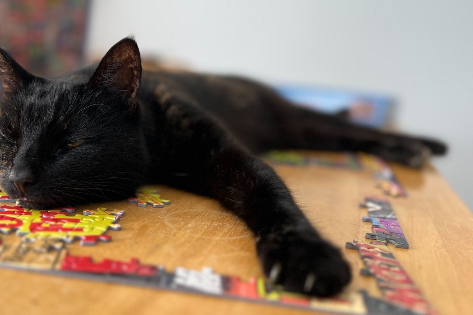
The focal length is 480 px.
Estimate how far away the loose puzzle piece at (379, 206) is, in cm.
39.2
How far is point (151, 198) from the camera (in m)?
0.371
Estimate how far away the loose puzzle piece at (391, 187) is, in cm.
46.0
